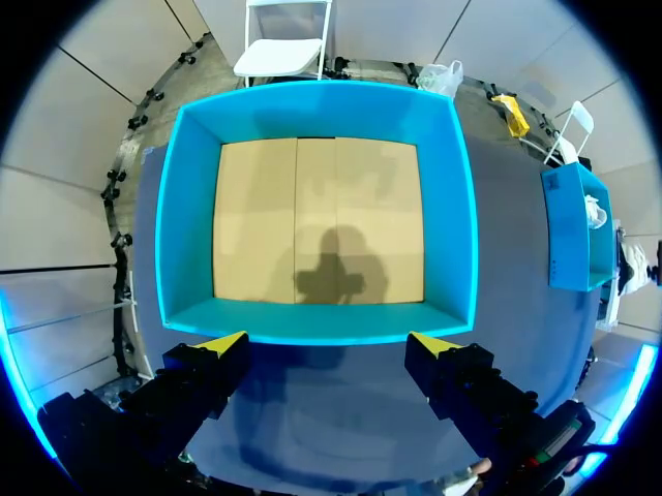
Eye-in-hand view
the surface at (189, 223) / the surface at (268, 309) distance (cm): 17.1
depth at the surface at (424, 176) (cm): 32.2
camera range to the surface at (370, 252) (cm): 34.0
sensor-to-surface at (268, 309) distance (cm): 30.0
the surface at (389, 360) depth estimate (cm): 34.4
